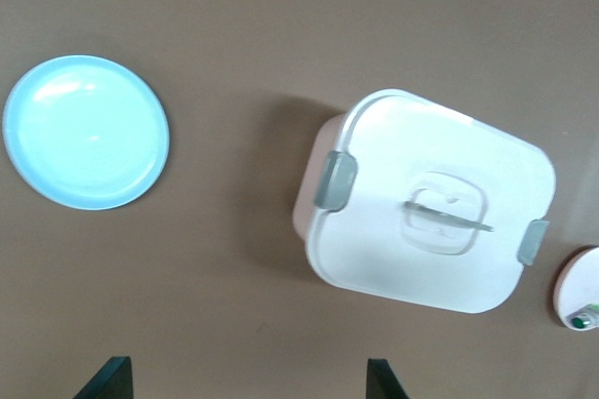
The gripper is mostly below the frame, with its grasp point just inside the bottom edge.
> distance left right from fingers to the blue plate located at (x=84, y=125)? Reply in plain English.
225 mm to the left.
> In the hand cam, gripper up or down to aim squarely at the blue plate located at (x=84, y=125)? Reply in plain English.
Should be up.
> Would moving the gripper 480 mm in its pointing direction leave it still before the blue plate located at (x=84, y=125)?
no
